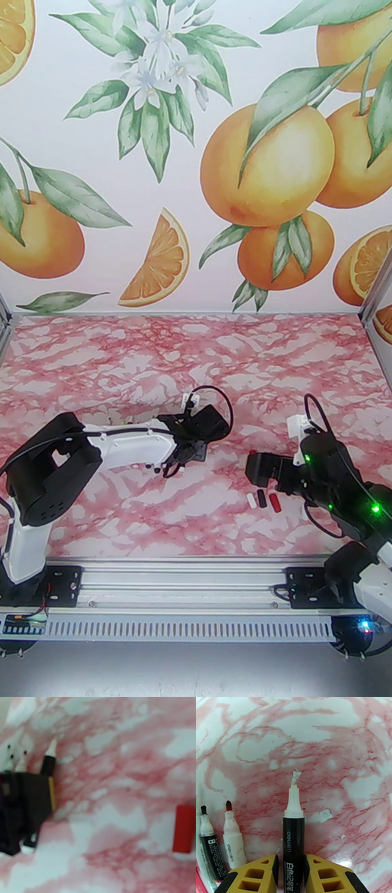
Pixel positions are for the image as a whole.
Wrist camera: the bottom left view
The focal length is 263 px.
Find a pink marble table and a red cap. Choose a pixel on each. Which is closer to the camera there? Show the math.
Pink marble table: pixel (130, 726), depth ≈ 25.6 cm
Red cap: pixel (183, 828), depth ≈ 19.9 cm
Comparison: 19.9 < 25.6
Answer: red cap
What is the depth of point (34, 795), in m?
0.231
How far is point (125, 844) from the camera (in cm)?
23.4
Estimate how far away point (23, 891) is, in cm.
28.2
